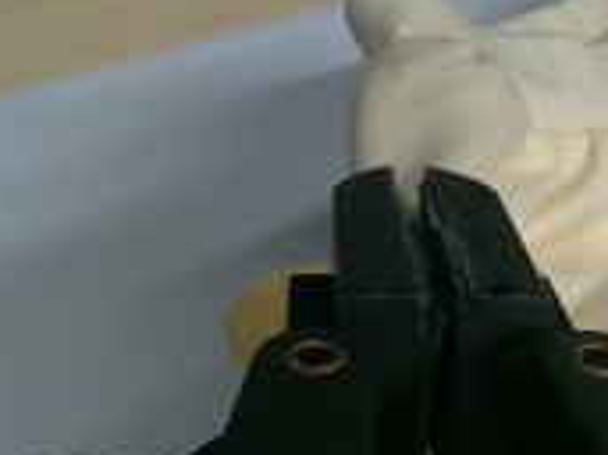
Report the depth value at the point at (x=129, y=325). Answer: Its depth is about 200 mm.
Next: the point at (x=90, y=172) or the point at (x=535, y=158), which is closer to the camera? Answer: Going with the point at (x=535, y=158).
What distance is there between the point at (x=26, y=183) and the point at (x=129, y=325)? Answer: That's roughly 48 mm.
